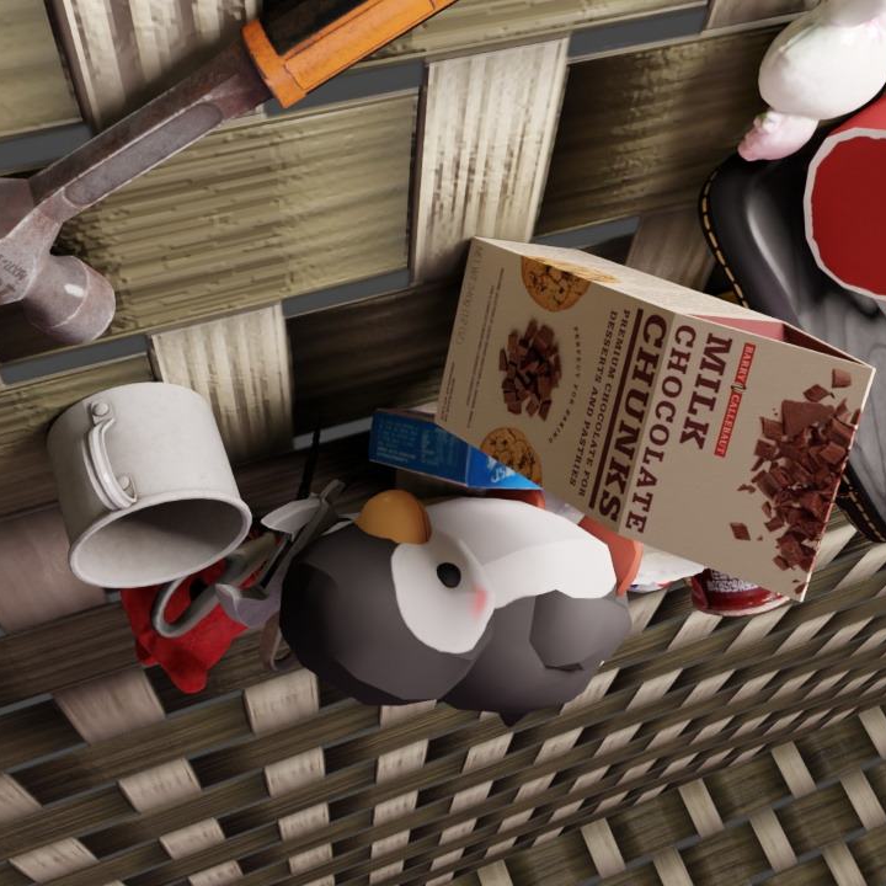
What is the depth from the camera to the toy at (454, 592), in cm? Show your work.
Edge pixels: (282, 583), (630, 629)
Real span parallel to the image plane ≈ 18.5 cm
Span in the image = √((630 - 282)² + (629 - 583)²) = 351 px
Focal length ≈ 1130 px
Distance from the camera = focal length · real span / span in the image = 1130 · 18.5 / 351 = 59.6 cm
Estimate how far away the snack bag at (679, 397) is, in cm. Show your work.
Edge pixels: (449, 338), (841, 480)
Real span parallel to the image plane ≈ 18.3 cm
Span in the image = √((841 - 449)² + (480 - 338)²) = 417 px
Distance from the camera = focal length · real span / span in the image = 1130 · 18.3 / 417 = 49.6 cm
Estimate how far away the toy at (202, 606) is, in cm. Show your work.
Edge pixels: (122, 604), (277, 540)
Real span parallel to the image plane ≈ 10.3 cm
Span in the image = √((277 - 122)² + (604 - 540)²) = 168 px
Distance from the camera = focal length · real span / span in the image = 1130 · 10.3 / 168 = 69.3 cm
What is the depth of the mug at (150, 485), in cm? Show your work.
Edge pixels: (109, 388), (174, 580)
Real span parallel to the image plane ≈ 9.5 cm
Span in the image = √((174 - 109)² + (580 - 388)²) = 203 px
Distance from the camera = focal length · real span / span in the image = 1130 · 9.5 / 203 = 52.9 cm
